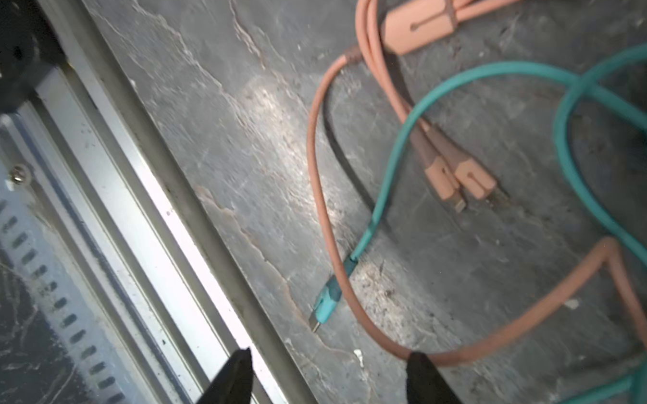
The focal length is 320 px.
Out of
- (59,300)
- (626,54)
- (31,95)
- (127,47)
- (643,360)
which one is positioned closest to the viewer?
(626,54)

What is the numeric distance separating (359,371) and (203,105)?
13.9 centimetres

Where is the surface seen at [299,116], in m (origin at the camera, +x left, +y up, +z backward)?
(0.010, 0.034, -0.138)

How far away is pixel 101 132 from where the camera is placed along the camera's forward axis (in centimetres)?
17.2

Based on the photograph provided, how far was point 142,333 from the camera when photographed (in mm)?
191

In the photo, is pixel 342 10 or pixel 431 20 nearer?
pixel 431 20

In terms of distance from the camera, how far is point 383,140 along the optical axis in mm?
130

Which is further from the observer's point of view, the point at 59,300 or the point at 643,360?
the point at 59,300

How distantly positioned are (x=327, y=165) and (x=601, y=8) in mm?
107

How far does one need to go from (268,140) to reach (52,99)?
12.6cm

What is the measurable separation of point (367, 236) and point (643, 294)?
0.335 ft

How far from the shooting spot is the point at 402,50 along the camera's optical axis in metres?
0.110

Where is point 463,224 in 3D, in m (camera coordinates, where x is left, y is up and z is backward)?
(-0.056, -0.008, -0.129)

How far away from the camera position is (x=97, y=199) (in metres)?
0.181

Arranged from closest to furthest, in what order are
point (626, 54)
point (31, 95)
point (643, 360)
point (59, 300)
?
point (626, 54), point (643, 360), point (31, 95), point (59, 300)

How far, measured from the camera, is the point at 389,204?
13.6 cm

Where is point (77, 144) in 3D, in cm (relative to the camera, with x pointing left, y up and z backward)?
(13.1, 2.9, -17.6)

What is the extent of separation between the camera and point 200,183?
160mm

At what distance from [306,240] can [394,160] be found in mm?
55

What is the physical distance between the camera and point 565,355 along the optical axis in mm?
130

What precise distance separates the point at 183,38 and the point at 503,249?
0.528 feet

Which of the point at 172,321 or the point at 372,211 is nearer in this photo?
the point at 372,211

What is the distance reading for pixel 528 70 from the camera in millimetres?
104
